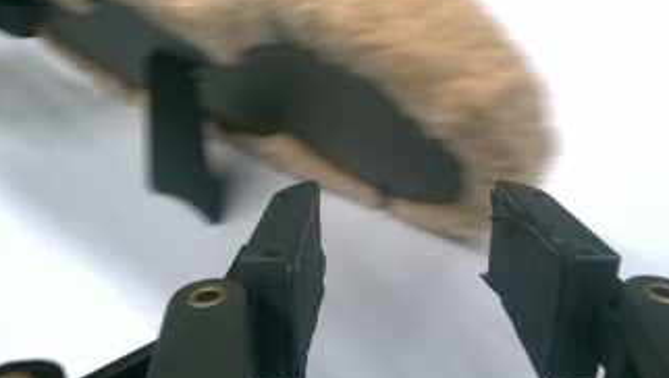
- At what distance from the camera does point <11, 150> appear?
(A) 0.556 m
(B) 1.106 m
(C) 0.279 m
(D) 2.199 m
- C
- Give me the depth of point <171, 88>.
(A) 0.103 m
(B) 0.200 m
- B
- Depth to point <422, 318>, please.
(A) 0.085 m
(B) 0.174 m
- B
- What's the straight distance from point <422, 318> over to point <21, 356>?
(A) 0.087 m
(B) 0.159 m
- B
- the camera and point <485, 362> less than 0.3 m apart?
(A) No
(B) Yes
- B
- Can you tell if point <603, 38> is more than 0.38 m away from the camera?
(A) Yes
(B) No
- B
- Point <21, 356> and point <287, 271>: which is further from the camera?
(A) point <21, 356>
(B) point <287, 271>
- A
